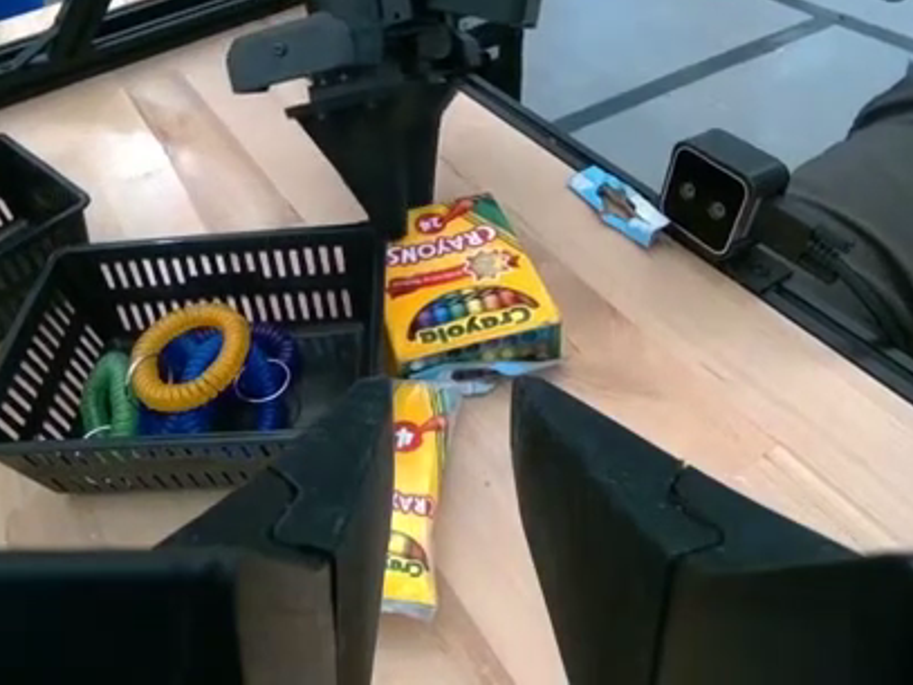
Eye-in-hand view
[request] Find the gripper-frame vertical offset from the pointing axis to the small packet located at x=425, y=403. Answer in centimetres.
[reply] 8.8 centimetres down
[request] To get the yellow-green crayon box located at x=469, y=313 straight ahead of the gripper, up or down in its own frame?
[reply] down
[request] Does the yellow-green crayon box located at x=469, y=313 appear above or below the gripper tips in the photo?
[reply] above
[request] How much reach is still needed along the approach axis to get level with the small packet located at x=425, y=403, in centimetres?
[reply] 16.3 centimetres
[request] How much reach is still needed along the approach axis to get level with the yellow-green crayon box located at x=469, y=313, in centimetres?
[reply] 20.1 centimetres
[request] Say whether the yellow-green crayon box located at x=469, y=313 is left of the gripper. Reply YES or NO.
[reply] NO
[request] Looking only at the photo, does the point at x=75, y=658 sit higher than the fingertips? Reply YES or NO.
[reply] NO
